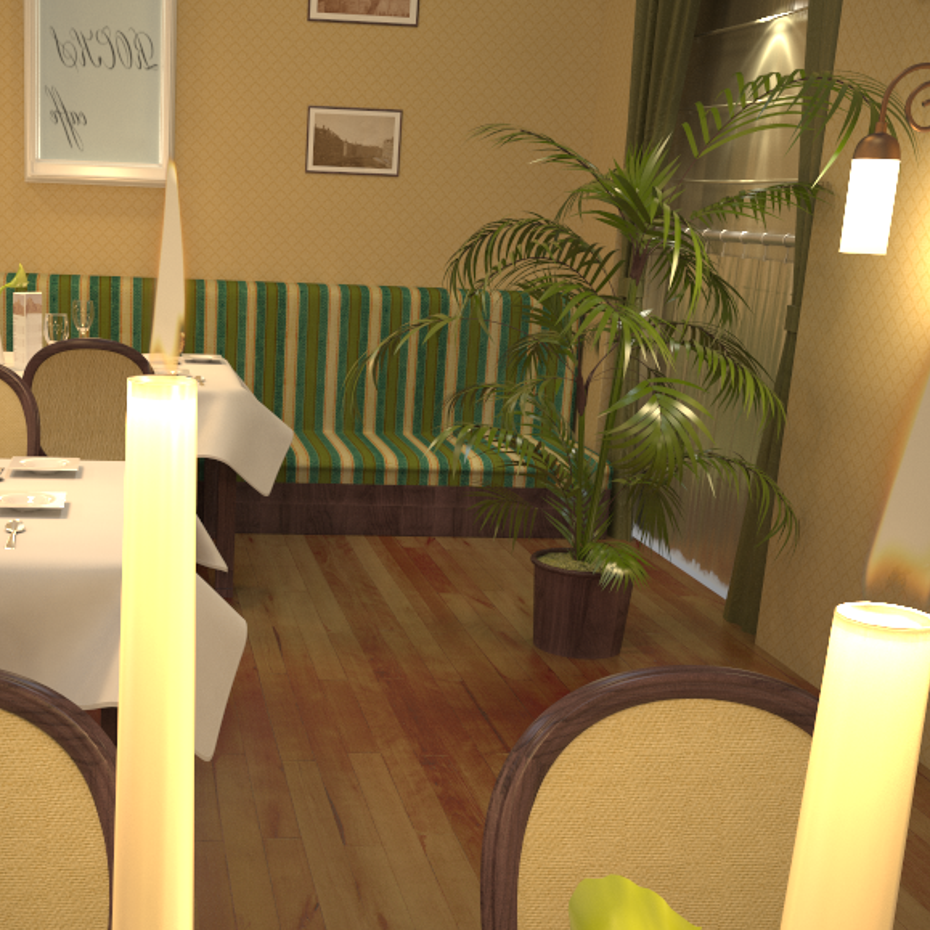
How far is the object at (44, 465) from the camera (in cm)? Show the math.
Edges: (8, 464), (81, 466)
Physical span ≈ 17.1 cm
Span in pixels = √((81 - 8)² + (466 - 464)²) = 73 px
Focal length ≈ 1420 px
Depth = focal length · physical span / span in pixels = 1420 · 17.1 / 73 = 332.6 cm
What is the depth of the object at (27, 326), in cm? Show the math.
Edges: (21, 291), (21, 372)
Physical span ≈ 30.2 cm
Span in pixels = 372 - 291 = 81 px
Depth = focal length · physical span / span in pixels = 1420 · 30.2 / 81 = 529.4 cm
